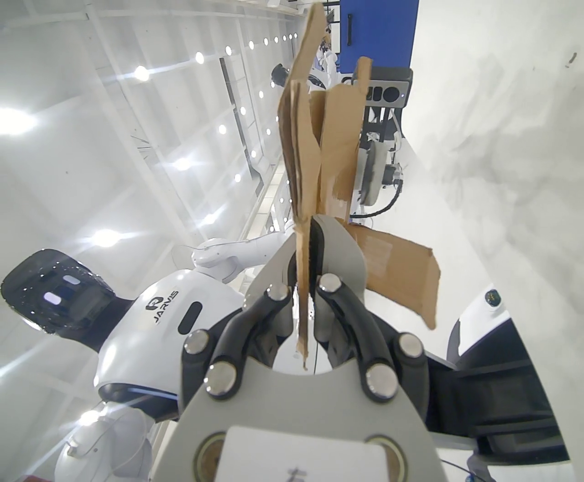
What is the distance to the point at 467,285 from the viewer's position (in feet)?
3.792

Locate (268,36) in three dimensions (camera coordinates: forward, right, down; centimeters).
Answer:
(597.5, -84.8, -551.0)

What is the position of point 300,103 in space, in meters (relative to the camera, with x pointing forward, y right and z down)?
(0.078, 0.001, -0.046)

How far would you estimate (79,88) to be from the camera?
265.0 cm

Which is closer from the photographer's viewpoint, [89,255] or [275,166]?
[89,255]

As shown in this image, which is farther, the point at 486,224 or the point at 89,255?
the point at 89,255

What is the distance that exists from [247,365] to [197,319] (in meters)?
0.435

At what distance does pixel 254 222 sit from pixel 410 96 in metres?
5.738

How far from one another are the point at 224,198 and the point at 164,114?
2170mm

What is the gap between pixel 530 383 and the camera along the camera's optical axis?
1.612 ft

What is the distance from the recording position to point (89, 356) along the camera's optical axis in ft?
8.767

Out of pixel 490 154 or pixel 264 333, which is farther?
pixel 490 154

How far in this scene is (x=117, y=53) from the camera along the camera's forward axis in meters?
3.149

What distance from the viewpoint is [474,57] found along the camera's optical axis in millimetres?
283

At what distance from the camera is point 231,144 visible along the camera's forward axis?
5537mm

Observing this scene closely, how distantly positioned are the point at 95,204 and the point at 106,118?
4.141 feet

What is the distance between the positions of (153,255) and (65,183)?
5.471 ft

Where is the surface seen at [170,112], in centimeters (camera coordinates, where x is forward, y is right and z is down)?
(408.8, -244.8, -228.9)

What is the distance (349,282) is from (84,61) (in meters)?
4.534

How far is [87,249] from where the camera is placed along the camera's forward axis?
2.947 metres

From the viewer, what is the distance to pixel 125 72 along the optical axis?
3301 mm

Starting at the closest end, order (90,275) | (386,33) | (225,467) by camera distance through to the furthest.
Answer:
(225,467)
(90,275)
(386,33)

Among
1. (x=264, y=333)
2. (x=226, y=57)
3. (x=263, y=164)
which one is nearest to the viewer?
(x=264, y=333)
